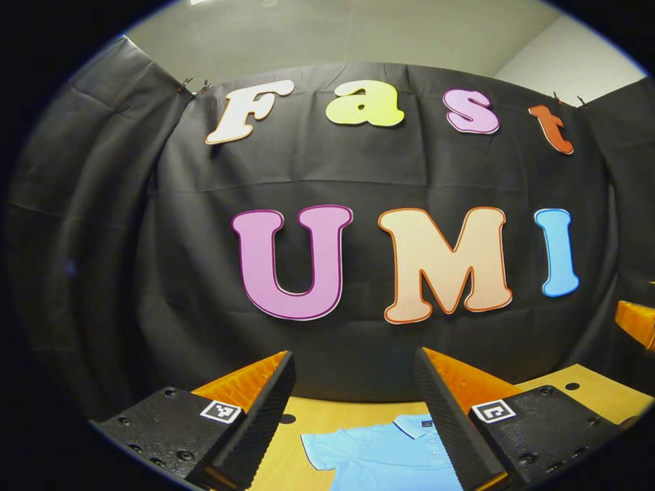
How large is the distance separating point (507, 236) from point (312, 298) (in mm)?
502

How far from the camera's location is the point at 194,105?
0.76 m

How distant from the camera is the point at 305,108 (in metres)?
0.63

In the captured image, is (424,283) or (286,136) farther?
(286,136)

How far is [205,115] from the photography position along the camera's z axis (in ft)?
2.40

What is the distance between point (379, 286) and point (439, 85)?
2.500 ft

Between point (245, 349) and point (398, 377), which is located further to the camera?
point (245, 349)

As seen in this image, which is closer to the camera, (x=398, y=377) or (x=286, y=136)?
(x=398, y=377)

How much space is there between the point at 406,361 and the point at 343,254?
1.083 ft

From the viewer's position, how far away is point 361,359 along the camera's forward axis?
511 millimetres

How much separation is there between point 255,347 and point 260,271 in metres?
0.23

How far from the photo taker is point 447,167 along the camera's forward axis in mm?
532

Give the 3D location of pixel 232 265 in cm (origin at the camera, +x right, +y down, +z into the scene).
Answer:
(-24.6, 5.8, 58.8)

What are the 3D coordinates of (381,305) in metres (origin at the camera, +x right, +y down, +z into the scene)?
(0.118, 0.151, 0.510)

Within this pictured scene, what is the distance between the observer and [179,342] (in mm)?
589

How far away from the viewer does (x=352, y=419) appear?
46.2cm

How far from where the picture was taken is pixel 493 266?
0.46 metres
